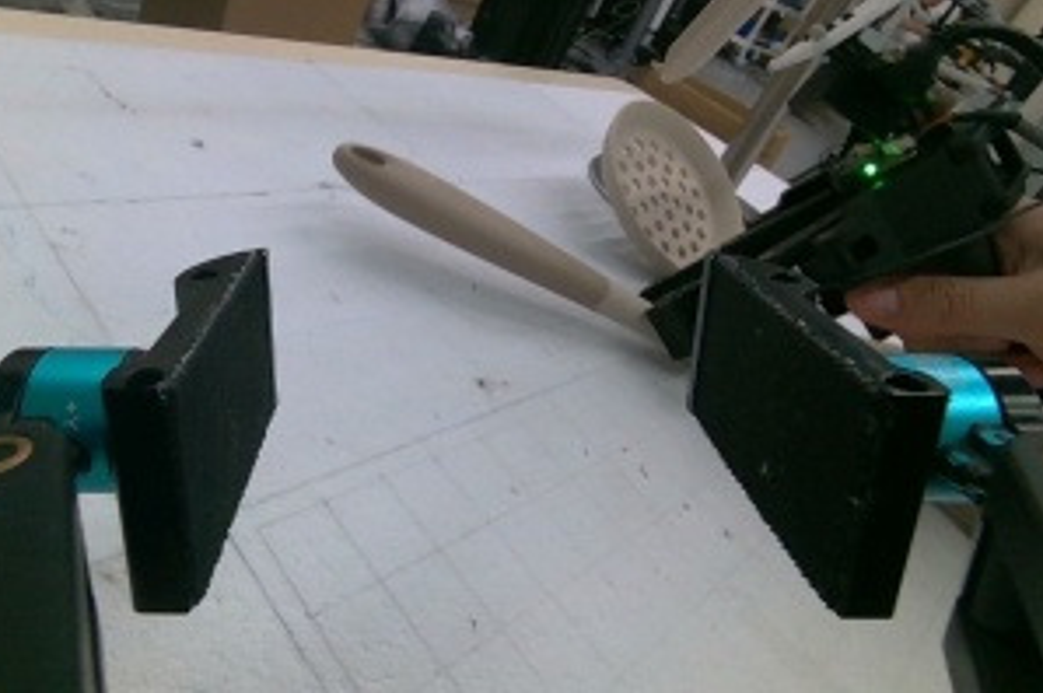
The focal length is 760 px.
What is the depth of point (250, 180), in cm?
30.5
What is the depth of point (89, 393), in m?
0.078
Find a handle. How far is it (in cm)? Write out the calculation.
Location: (393, 183)
Endpoints: (338, 153), (646, 321)
Span in the image = sqrt((646 - 338)^2 + (321 - 153)^2) = 351 px
Actual span ≈ 14.1 cm
Distance = focal length * actual span / span in the image = 760 * 14.1 / 351 = 30.5 cm
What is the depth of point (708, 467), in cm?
26.3
